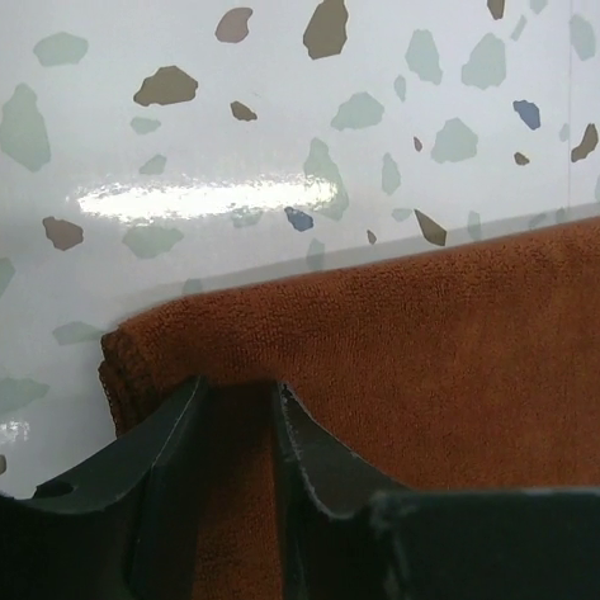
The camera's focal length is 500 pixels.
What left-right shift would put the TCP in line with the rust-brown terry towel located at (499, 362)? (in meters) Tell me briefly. For the rust-brown terry towel: 0.100 m right.
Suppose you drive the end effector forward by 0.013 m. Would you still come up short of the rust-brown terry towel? yes
